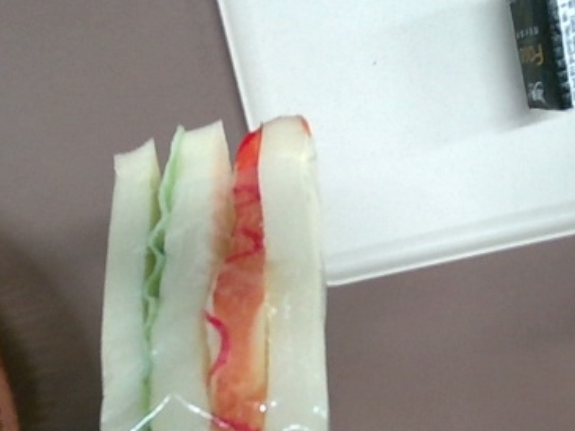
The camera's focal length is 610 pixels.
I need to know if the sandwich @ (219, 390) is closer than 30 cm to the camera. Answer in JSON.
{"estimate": true}
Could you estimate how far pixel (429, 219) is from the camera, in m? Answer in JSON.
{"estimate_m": 0.394}
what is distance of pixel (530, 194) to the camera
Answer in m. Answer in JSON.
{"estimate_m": 0.389}
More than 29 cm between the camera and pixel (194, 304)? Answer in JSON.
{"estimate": false}
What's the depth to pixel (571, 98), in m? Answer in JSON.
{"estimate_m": 0.326}
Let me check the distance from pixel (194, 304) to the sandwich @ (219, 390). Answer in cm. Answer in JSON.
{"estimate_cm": 2.1}
